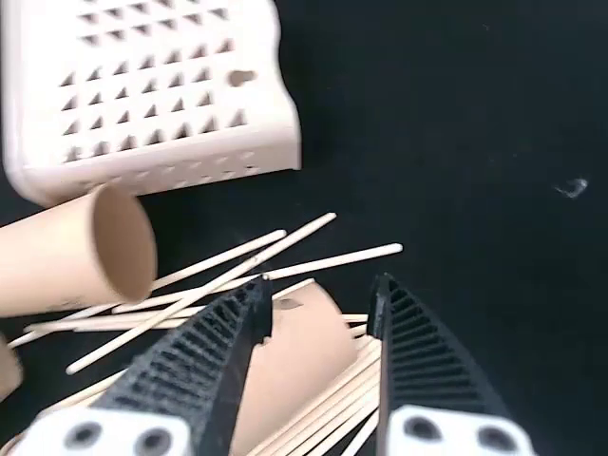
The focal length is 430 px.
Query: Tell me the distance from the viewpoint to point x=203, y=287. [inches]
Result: 11.4
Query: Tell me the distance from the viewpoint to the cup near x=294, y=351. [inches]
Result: 10.1
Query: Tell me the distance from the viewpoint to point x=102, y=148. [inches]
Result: 10.6
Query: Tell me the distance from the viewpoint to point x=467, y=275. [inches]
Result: 11.0
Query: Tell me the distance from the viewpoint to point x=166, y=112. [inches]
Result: 10.6
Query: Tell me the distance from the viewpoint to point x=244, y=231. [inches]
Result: 11.7
